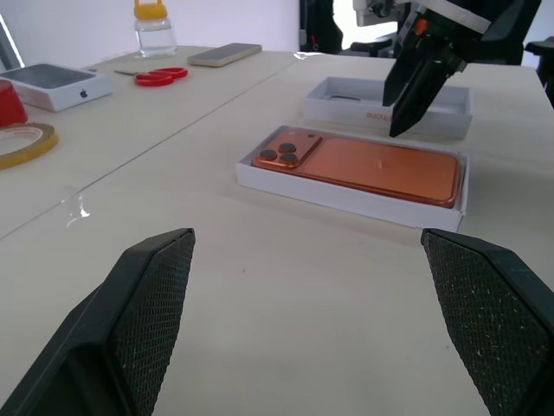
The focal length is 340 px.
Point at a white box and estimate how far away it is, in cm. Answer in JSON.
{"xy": [412, 214], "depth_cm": 23.0}
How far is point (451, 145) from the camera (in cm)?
32.6
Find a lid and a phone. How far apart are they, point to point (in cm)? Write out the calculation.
Lid: pixel (12, 112), depth: about 41.3 cm
Phone: pixel (416, 175), depth: about 25.3 cm
Gap across the image: about 43.8 cm
Depth gap = 41.3 - 25.3 = 16.0 cm
Straight-line distance = sqrt(gap across the image^2 + depth gap^2) = sqrt(43.8^2 + 16.0^2) = 46.6 cm
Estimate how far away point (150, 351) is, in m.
0.069
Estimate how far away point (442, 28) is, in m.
0.259
